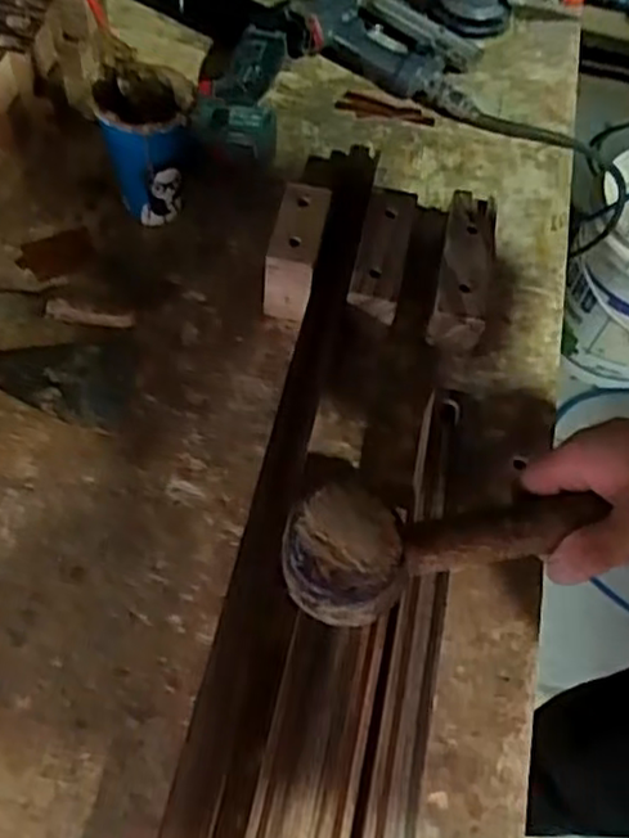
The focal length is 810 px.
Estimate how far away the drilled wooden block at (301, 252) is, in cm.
71.2
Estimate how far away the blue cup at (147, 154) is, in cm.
73.3
